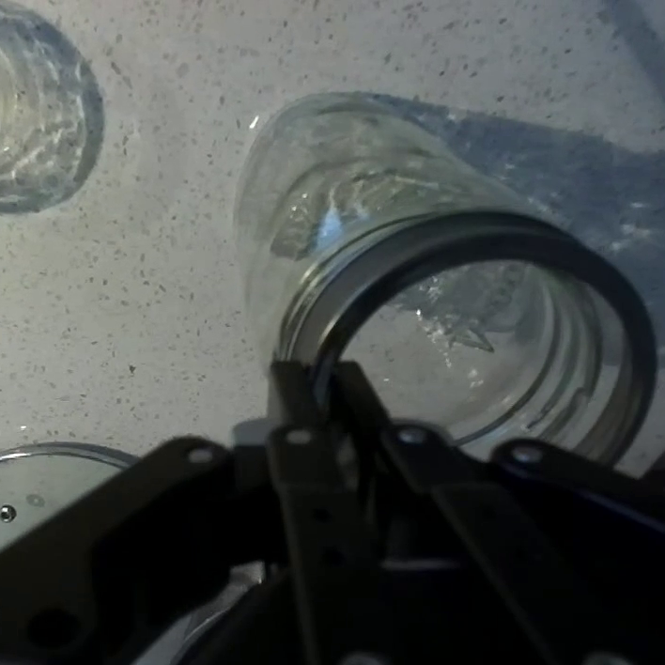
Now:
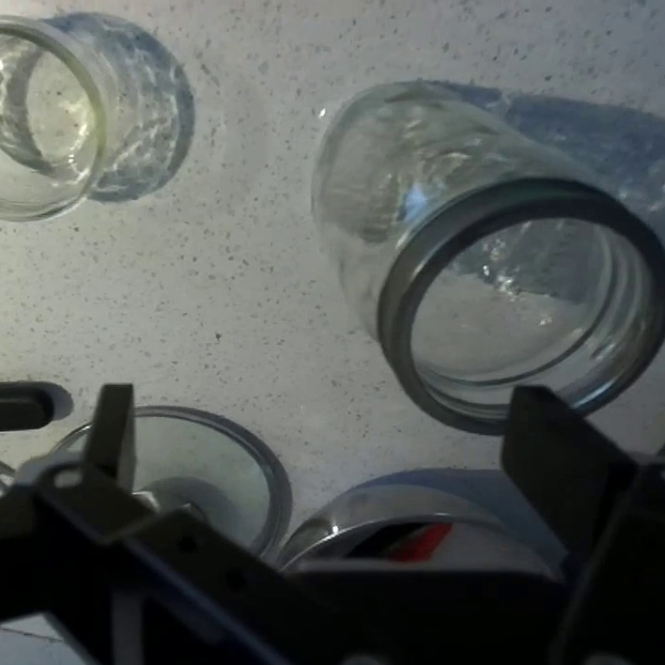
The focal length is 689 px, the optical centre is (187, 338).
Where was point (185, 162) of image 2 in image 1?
[93, 173]
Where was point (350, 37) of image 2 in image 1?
[280, 40]
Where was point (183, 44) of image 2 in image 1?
[90, 38]
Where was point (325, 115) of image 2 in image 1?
[252, 127]
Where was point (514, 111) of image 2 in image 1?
[463, 133]
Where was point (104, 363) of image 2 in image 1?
[4, 393]
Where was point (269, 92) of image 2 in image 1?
[188, 98]
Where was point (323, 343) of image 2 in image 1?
[250, 381]
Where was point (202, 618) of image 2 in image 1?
on the gripper
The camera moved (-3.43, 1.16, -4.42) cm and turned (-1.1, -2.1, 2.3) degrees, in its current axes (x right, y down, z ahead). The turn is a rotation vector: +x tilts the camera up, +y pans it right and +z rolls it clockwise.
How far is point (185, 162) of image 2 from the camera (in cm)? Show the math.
Match in image 1: (93, 173)
Lens distortion: small
Without the rotation = (93, 173) rotated by (1.1, 2.1, -2.3) degrees = (111, 163)
Disparity in x = 111 - 185 = -74 px
Pixels from centre = 111 - 187 = -76 px
Depth = (focal length * move right - pixels from centre * move ahead) / disparity = (689 * (-3.43) - (-76) * (-4.42)) / (-74) = (-2363.27 - 335.92) / (-74) = -2699.19 / (-74) = 36.5 cm
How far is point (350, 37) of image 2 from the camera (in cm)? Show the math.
Match in image 1: (280, 40)
Lens distortion: small
Without the rotation = (280, 40) rotated by (1.1, 2.1, -2.3) degrees = (294, 18)
Disparity in x = 294 - 350 = -56 px
Pixels from centre = 294 - 187 = 107 px
Depth = (focal length * move right - pixels from centre * move ahead) / disparity = (689 * (-3.43) - 107 * (-4.42)) / (-56) = (-2363.27 - (-472.94)) / (-56) = -1890.33 / (-56) = 33.8 cm
